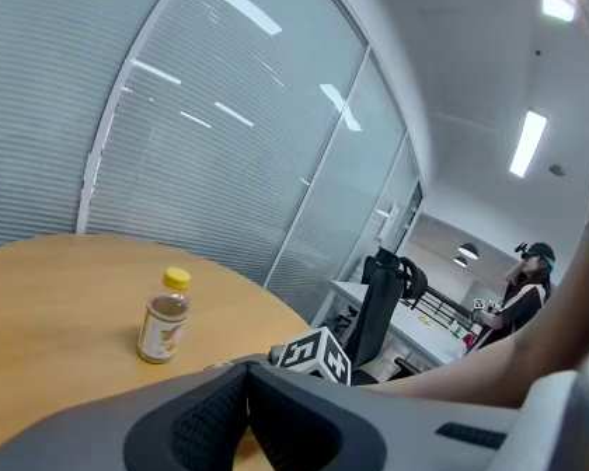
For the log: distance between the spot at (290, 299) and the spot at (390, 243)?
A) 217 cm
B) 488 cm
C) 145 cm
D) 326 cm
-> A
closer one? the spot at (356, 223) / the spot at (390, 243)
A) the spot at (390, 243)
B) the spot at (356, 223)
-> B
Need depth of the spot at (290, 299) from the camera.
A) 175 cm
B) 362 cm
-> A
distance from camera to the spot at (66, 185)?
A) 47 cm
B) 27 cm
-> A
